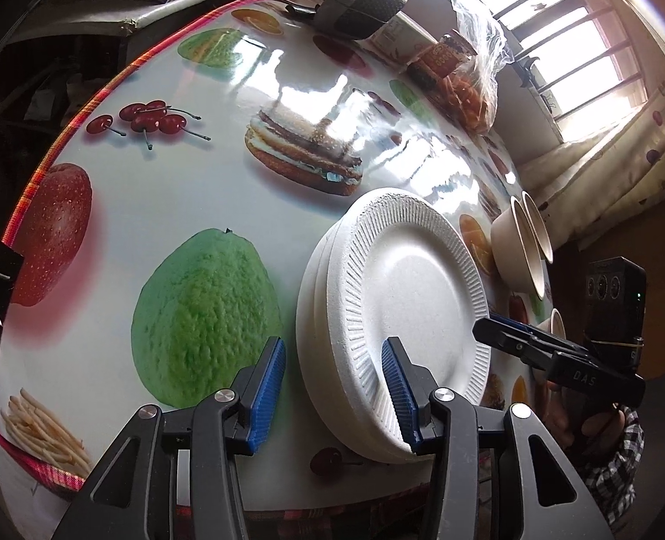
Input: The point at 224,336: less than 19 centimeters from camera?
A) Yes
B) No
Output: A
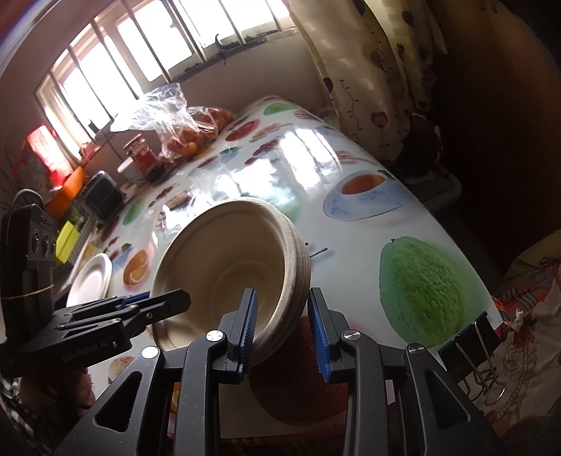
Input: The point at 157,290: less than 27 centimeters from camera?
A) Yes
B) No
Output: A
